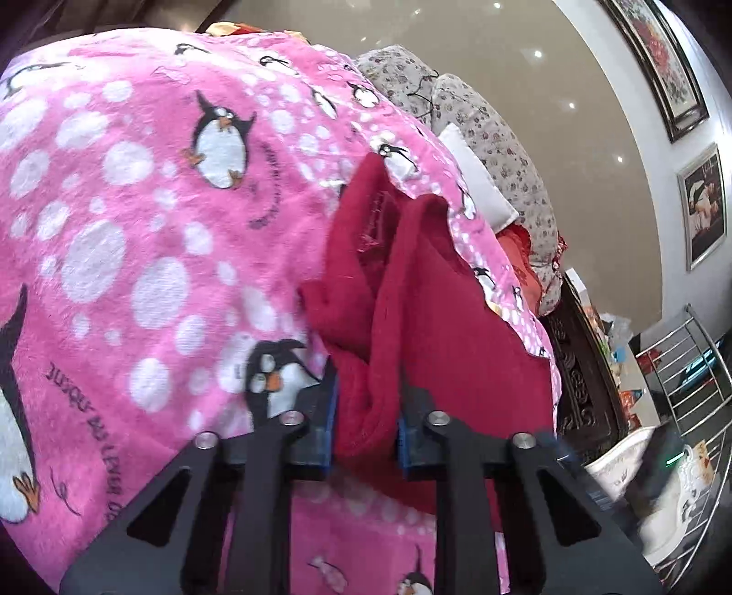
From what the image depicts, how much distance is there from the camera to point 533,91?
2.790ft

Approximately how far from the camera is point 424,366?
0.14 m

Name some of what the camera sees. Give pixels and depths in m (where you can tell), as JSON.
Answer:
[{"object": "dark red fleece garment", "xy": [438, 302], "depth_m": 0.177}, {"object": "metal rack", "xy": [686, 366]}, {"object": "pink penguin-print blanket", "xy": [137, 220], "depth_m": 0.063}]

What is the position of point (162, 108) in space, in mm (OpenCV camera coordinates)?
(-81, -77, 71)

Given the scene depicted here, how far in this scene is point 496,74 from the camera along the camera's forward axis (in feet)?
2.79

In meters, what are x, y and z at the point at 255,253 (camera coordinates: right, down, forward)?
(-0.043, -0.019, 0.106)

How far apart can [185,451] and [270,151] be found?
0.14m

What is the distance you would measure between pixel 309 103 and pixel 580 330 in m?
1.51

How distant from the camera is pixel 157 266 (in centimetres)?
6.7

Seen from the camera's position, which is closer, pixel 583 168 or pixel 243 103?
pixel 243 103

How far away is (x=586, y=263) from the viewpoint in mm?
1337

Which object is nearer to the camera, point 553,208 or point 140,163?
point 140,163

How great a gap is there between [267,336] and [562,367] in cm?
144.4

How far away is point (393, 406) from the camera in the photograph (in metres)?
0.09

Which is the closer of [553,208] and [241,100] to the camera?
[241,100]

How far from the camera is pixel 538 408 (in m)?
0.28

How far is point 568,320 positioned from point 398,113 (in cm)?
142.5

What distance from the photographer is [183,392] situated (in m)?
0.06
